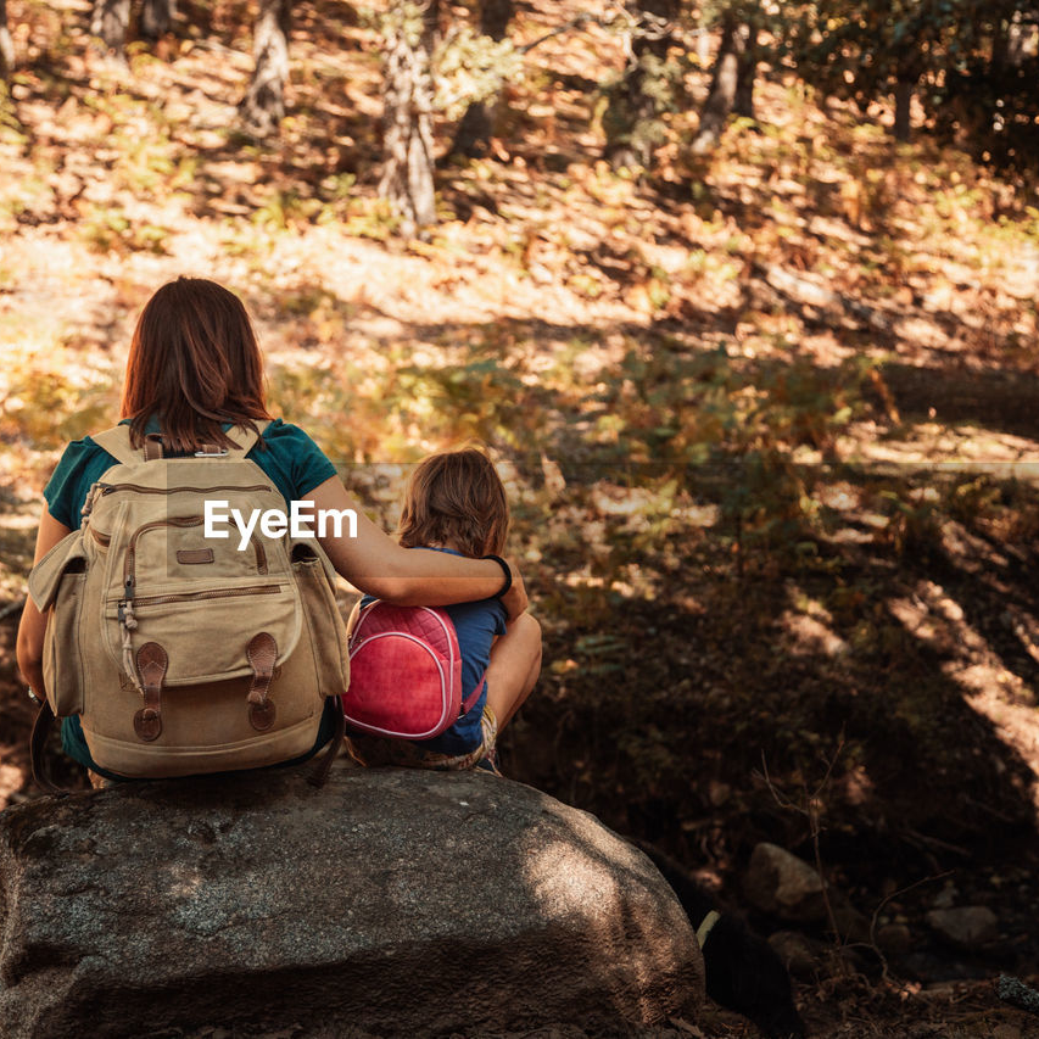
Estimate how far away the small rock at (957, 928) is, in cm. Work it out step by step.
Edge pixels: (928, 923), (997, 918)
Real span ≈ 35.0 cm
Apparent span = √((997 - 928)² + (923 - 918)²) = 69 px
Focal length ≈ 1060 px
Distance = focal length · real span / apparent span = 1060 · 35.0 / 69 = 537.7 cm
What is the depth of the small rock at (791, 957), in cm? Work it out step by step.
Edge pixels: (777, 932), (812, 980)
Real span ≈ 27.8 cm
Apparent span = √((812 - 777)² + (980 - 932)²) = 59 px
Distance = focal length · real span / apparent span = 1060 · 27.8 / 59 = 499.5 cm
